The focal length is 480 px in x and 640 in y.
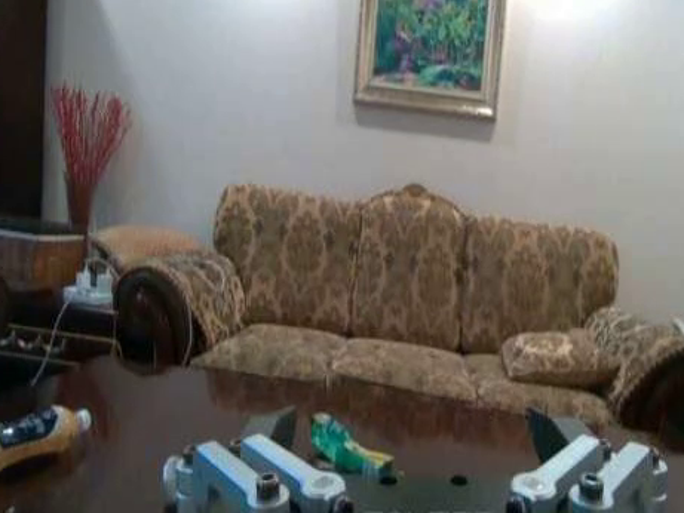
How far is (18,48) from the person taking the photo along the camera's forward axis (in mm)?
2772

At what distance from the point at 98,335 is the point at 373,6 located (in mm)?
1845

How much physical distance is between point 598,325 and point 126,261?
216.5 centimetres

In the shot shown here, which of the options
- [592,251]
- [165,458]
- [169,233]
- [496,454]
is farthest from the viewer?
[169,233]

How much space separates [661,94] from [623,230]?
1.941ft

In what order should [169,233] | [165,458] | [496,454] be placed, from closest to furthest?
[165,458], [496,454], [169,233]

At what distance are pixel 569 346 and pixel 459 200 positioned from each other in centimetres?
96.4

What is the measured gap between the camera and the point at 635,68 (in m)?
2.487

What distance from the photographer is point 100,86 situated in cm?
292.5

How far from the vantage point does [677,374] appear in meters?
1.627

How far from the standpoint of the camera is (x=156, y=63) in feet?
9.431

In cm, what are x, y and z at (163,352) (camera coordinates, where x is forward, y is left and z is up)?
(193.4, 68.3, -27.8)

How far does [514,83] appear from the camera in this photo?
2589 millimetres

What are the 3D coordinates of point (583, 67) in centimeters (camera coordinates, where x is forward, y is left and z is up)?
(252.8, -133.5, 78.4)

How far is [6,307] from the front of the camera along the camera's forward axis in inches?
66.52

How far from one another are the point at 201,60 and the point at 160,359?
1452 mm

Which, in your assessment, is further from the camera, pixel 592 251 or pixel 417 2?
pixel 417 2

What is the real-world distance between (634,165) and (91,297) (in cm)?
273.9

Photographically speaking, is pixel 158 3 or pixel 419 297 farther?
pixel 158 3

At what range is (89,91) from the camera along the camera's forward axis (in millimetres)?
2934

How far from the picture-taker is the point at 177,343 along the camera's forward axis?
1.941 m

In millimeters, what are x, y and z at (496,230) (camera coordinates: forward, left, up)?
(2362, -783, 101)
